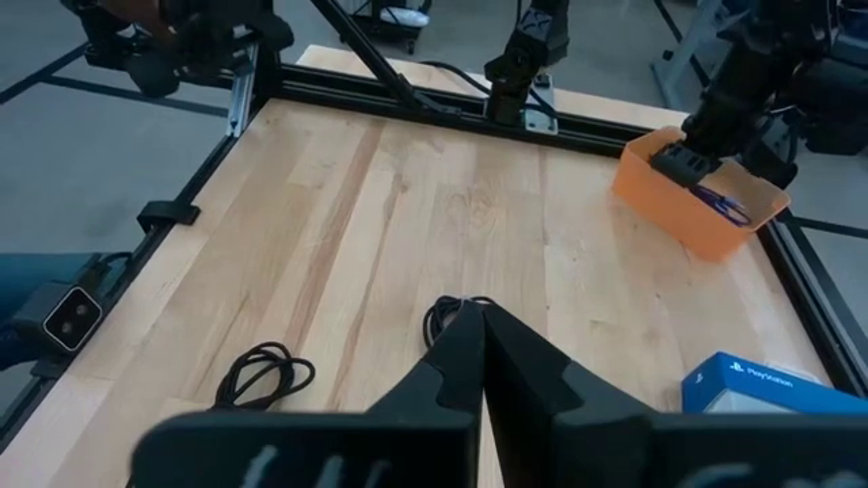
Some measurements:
To face the blue box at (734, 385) head-on, the hand should translate 0.236 m to the right and 0.180 m down.
The fingertips would draw even with the blue box after a forward move of 0.201 m.
